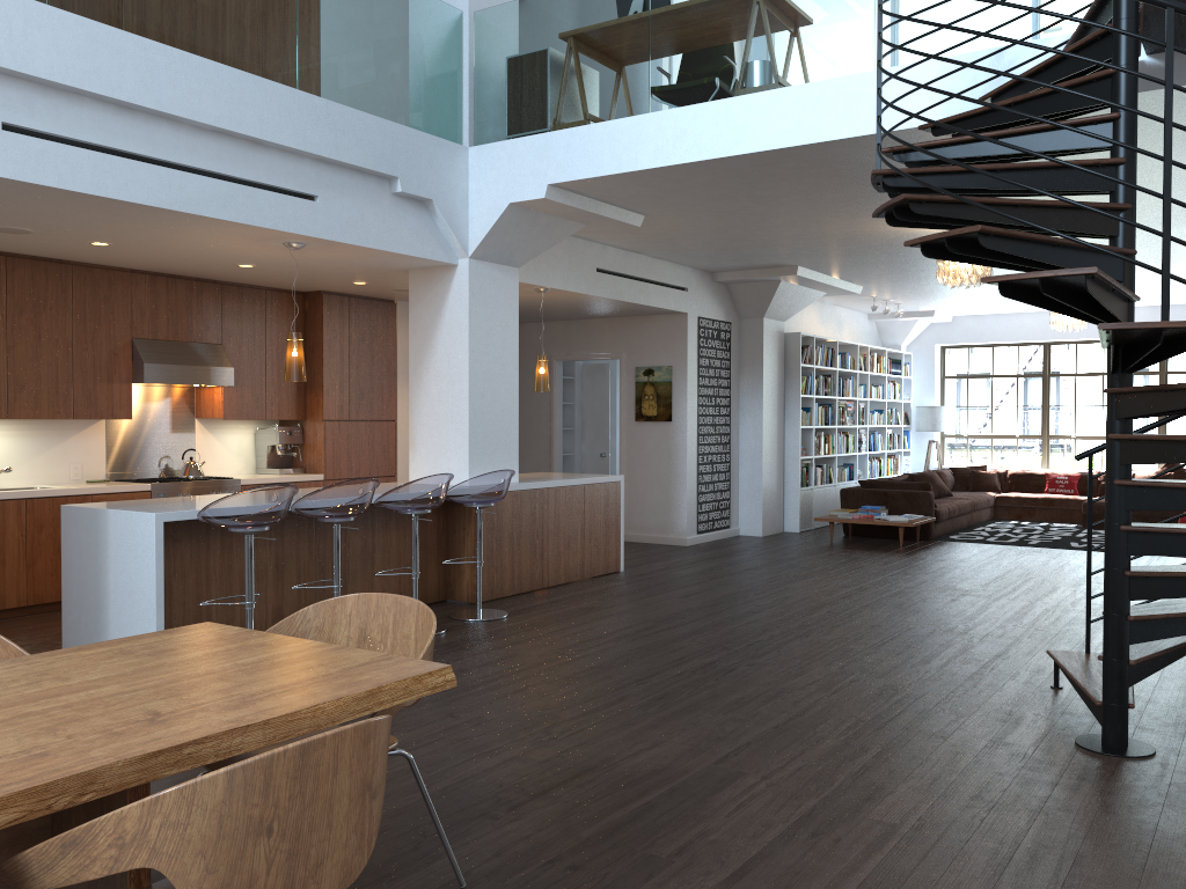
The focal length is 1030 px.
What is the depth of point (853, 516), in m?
11.434
